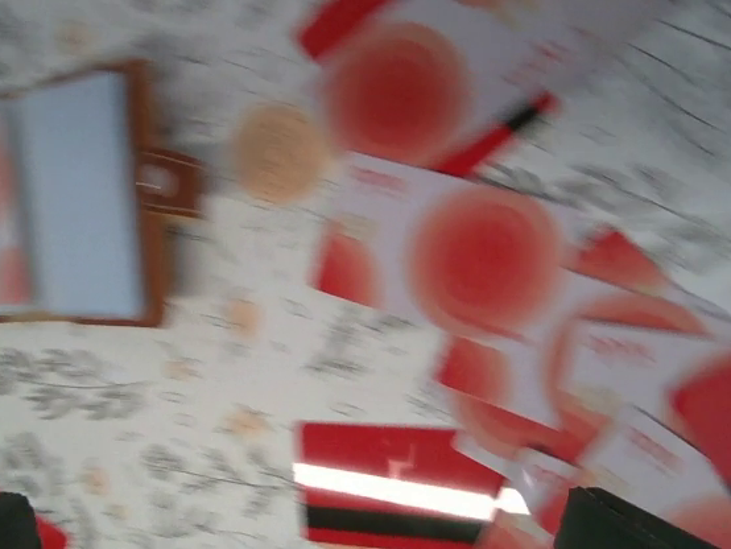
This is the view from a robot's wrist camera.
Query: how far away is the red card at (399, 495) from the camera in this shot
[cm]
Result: 23 cm
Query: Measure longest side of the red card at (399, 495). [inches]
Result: 3 in
